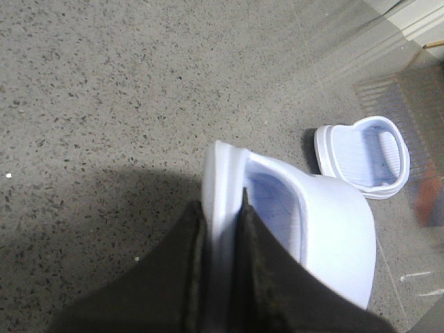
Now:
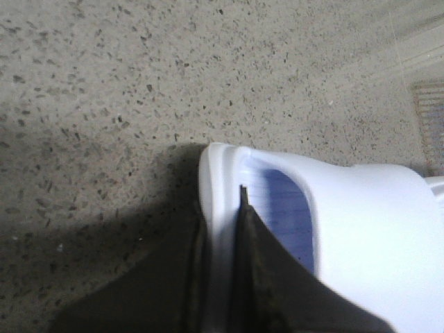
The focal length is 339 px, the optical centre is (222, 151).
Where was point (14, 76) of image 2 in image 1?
[75, 145]
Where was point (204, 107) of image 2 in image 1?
[179, 142]
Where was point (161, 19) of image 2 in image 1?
[144, 92]
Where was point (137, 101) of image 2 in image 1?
[139, 146]
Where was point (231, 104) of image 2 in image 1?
[196, 136]
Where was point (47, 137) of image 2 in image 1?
[97, 175]
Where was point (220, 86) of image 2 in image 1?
[187, 126]
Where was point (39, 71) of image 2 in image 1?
[86, 139]
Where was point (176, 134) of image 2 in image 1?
[165, 162]
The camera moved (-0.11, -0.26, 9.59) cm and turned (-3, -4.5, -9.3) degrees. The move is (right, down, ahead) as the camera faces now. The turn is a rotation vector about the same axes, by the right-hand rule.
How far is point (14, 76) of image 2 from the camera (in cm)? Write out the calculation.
In image 1: (75, 145)
Lens distortion: small
With the camera's turn undone = (75, 145) rotated by (3, 4.5, 9.3) degrees = (109, 107)
Parallax in x = 109 - 14 = 95 px
Pixels from centre = 109 - 222 = -113 px
Depth = (focal length * move right - pixels from centre * move ahead) / parallax = (339 * (-0.11) - (-113) * 9.59) / 95 = (-37.29 - (-1083.67)) / 95 = 1046.38 / 95 = 11.0 cm
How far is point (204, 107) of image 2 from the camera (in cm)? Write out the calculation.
In image 1: (179, 142)
Lens distortion: small
With the camera's turn undone = (179, 142) rotated by (3, 4.5, 9.3) degrees = (209, 120)
Parallax in y = 120 - 107 = 13 px
Pixels from centre = 120 - 151 = -31 px
Depth = (focal length * move down - pixels from centre * move ahead) / parallax = (339 * (-0.26) - (-31) * 9.59) / 13 = (-88.14 - (-297.29)) / 13 = 209.15 / 13 = 16.1 cm
